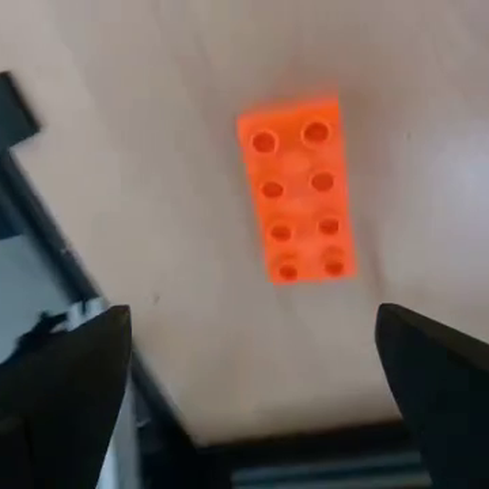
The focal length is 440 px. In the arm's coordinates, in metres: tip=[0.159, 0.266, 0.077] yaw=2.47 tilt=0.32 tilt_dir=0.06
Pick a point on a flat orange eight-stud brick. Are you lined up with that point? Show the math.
Flat orange eight-stud brick: pixel (298, 189)
Going straight down, the gripper lands at: (277, 219)
Gap right in the picture ≈ 0.006 m
Gap up in the picture ≈ 0.011 m
Picture right, in the arm's axes = (cos(yaw), sin(yaw)) = (cos(2.47), sin(2.47)) = (-0.783, 0.622)
Picture up, in the arm's axes = (-sin(yaw), cos(yaw)) = (-0.622, -0.783)
Move = gap right · picture right + gap up · picture up = 0.006 · (-0.783, 0.622) + 0.011 · (-0.622, -0.783) = (-0.012, -0.005) m
Target = tip + move = (0.159, 0.266) + (-0.012, -0.005) = (0.147, 0.261) m
Distance to move = √((-0.012)² + (-0.005)²) = 0.013 m
Lined up (within 0.02 m)? 0.013 < 0.02, so yes
